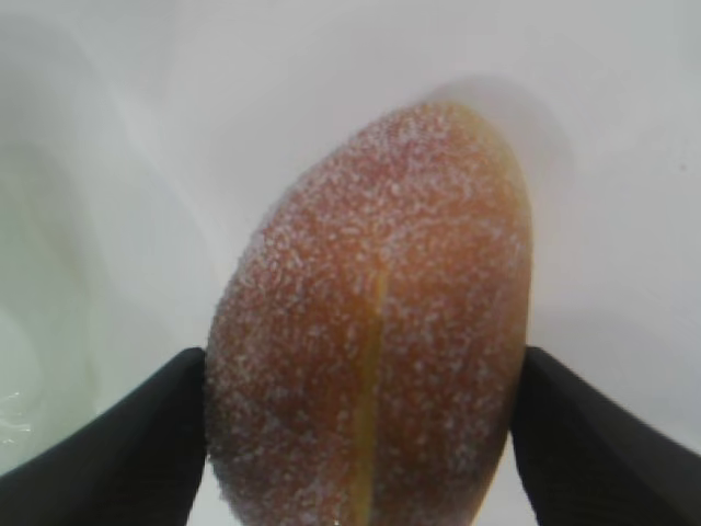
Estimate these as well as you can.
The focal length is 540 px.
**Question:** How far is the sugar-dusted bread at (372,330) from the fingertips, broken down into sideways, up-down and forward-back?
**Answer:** Move 0.1 inches right, 1.1 inches up and 1.0 inches back.

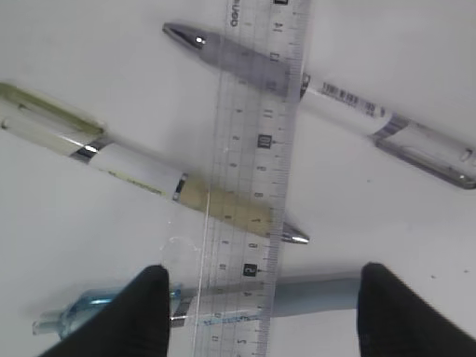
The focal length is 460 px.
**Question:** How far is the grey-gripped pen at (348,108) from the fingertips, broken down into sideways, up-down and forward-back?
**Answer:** Move 1.2 inches right, 1.5 inches up and 2.2 inches forward.

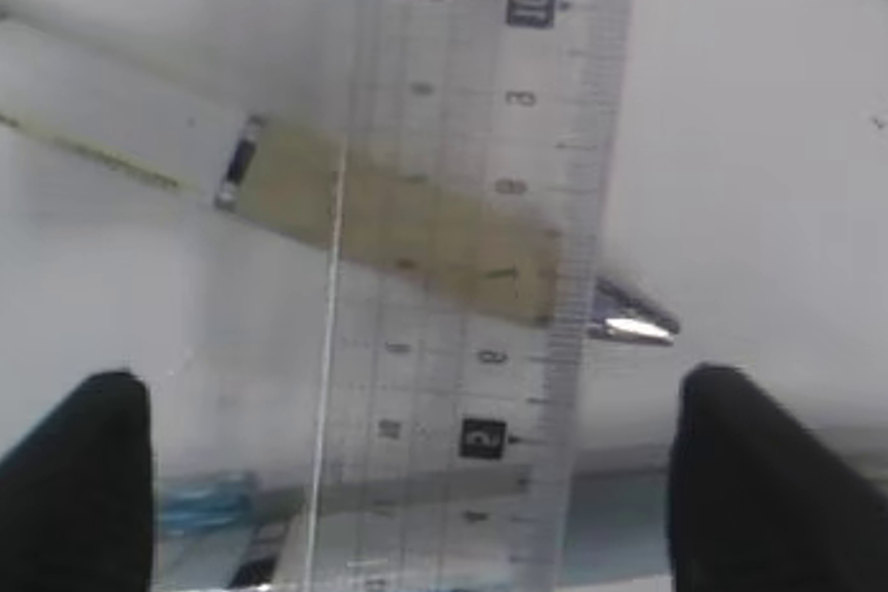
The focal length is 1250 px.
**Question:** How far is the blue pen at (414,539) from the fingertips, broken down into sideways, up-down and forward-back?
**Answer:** Move 0.0 inches right, 0.9 inches down and 0.7 inches forward.

